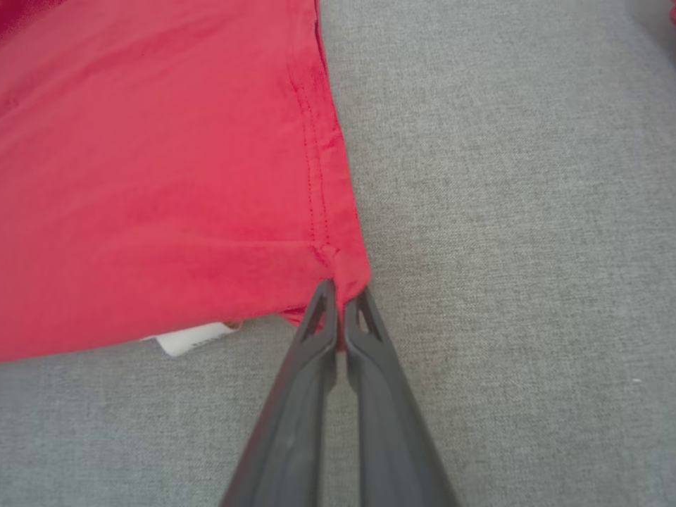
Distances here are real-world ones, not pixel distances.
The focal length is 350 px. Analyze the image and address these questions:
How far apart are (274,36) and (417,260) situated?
6.24 inches

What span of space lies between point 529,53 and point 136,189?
8.31 inches

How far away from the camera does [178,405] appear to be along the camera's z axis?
5.20 inches

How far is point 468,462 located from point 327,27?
0.23 meters

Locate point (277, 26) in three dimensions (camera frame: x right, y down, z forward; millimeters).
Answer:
(-35, -131, 210)

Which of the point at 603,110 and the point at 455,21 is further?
the point at 455,21

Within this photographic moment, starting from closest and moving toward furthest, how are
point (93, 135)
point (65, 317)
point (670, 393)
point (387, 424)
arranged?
point (387, 424)
point (670, 393)
point (65, 317)
point (93, 135)

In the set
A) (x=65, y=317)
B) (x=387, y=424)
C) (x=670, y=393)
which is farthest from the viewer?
(x=65, y=317)

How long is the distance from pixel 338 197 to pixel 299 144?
0.04 meters

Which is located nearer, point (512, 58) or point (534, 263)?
point (534, 263)

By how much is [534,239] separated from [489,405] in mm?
69

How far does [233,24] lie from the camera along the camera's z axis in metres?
0.21

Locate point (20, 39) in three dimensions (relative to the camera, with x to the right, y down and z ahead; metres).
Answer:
(-0.206, -0.139, 0.231)

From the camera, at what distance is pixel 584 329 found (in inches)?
4.85

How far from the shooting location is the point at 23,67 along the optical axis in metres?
0.22

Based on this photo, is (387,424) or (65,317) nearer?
(387,424)

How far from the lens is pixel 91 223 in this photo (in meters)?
0.17

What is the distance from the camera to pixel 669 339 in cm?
11.8

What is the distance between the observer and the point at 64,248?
16.7cm

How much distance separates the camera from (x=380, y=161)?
0.530 ft

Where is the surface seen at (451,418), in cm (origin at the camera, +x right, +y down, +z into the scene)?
(4.1, 5.9, 11.8)

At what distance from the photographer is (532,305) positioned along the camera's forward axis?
0.13 meters

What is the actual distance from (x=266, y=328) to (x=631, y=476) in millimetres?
142
